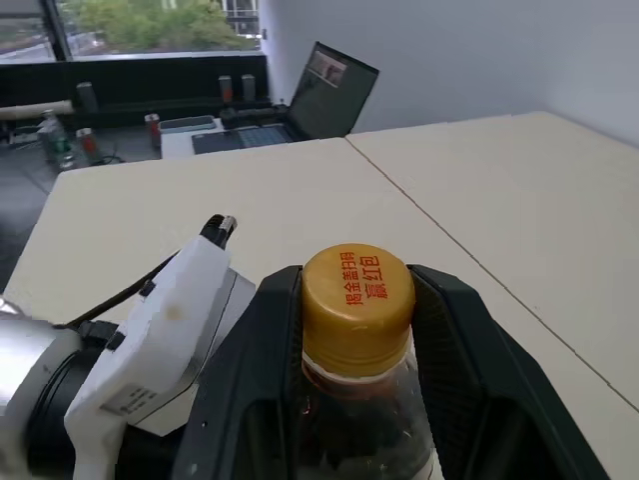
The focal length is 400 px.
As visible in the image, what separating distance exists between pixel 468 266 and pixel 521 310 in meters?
0.06

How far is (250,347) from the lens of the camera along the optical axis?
6.5 cm

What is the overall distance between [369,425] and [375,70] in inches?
29.87

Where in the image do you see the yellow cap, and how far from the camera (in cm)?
(358,295), 8.5 cm

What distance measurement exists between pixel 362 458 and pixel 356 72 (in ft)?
2.64

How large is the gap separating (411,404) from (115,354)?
81mm

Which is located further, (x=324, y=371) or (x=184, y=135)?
(x=184, y=135)

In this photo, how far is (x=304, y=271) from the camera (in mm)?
93

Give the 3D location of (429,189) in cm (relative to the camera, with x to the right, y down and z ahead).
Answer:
(13.3, -6.7, 46.5)

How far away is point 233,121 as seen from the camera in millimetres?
944

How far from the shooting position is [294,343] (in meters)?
0.07

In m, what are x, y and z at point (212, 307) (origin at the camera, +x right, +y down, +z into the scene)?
(-0.031, 0.018, 0.114)

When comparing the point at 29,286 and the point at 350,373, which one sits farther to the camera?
the point at 29,286

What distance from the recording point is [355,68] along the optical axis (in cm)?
79.4

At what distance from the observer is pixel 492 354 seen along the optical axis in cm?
6.4

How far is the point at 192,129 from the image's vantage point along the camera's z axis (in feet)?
3.10

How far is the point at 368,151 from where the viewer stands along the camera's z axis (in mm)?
555

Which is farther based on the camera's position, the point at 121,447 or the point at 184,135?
the point at 184,135
